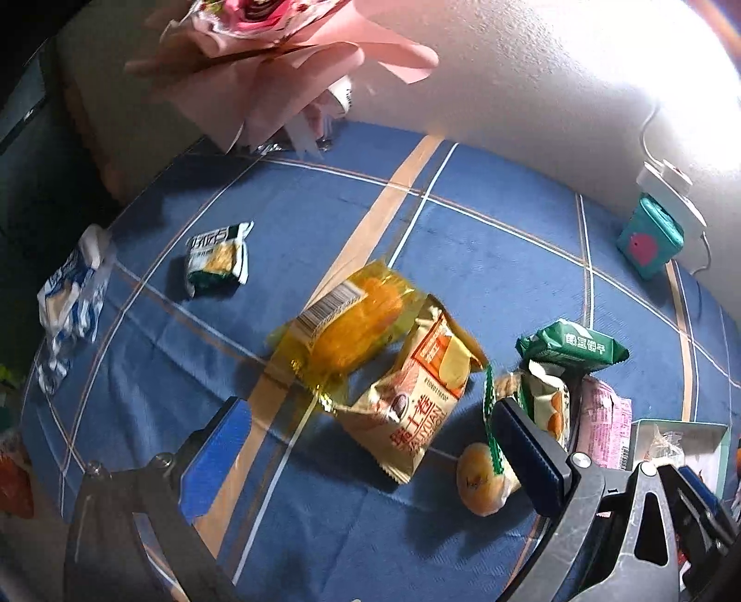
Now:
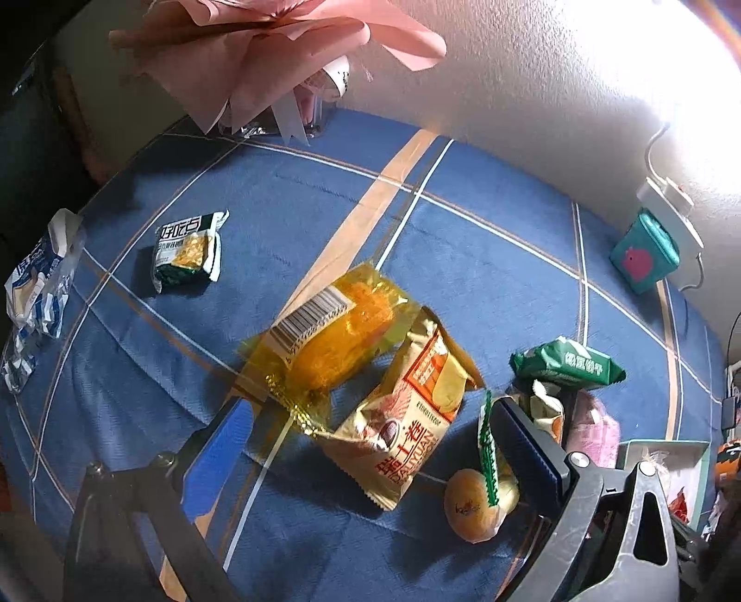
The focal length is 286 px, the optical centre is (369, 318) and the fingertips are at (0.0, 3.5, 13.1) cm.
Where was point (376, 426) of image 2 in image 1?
[388, 399]
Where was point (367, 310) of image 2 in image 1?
[377, 299]
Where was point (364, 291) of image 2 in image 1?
[375, 283]
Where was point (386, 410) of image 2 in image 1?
[396, 385]
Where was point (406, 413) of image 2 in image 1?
[415, 388]
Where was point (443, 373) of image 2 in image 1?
[448, 352]
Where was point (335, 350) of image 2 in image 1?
[350, 334]
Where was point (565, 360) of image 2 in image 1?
[566, 341]
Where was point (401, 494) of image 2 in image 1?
[414, 467]
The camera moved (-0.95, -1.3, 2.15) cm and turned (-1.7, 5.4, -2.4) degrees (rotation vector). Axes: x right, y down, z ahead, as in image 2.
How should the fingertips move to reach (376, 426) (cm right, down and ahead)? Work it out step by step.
Match in image 1: (388, 399)
Lens distortion: small
Corrected for the turn = (388, 399) rotated by (1.7, -5.4, 2.4) degrees = (358, 390)
Shift in y = 390 - 426 = -36 px
Pixels from centre = 390 - 318 = 72 px
Depth = (focal length × move down - pixels from centre × move ahead) / shift = (286 × (-1.3) - 72 × 2.15) / (-36) = (-371.8 - 154.8) / (-36) = -526.6 / (-36) = 14.6 cm
Right of the camera ≈ 0.4 cm
Down from the camera ≈ 5.8 cm
Offset = (right, down, depth) - fingertips = (0.4, 5.8, 14.6) - (0.0, 3.5, 13.1) = (0.4, 2.3, 1.5) cm
Between the fingers? no
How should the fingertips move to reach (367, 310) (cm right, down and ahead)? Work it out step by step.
Match in image 1: (377, 299)
Lens distortion: small
Corrected for the turn = (377, 299) rotated by (1.7, -5.4, 2.4) degrees = (351, 290)
Shift in y = 290 - 310 = -20 px
Pixels from centre = 290 - 318 = -28 px
Depth = (focal length × move down - pixels from centre × move ahead) / shift = (286 × (-1.3) - (-28) × 2.15) / (-20) = (-371.8 - (-60.2)) / (-20) = -311.6 / (-20) = 15.6 cm
Right of the camera = (x - centre x) × depth / focal length = (367 - 369) × 15.6 / 286 = -0.1 cm
Down from the camera = (y - centre y) × depth / focal length = (310 - 318) × 15.6 / 286 = -0.4 cm
Offset = (right, down, depth) - fingertips = (-0.1, -0.4, 15.6) - (0.0, 3.5, 13.1) = (-0.1, -3.9, 2.5) cm
Between the fingers? no
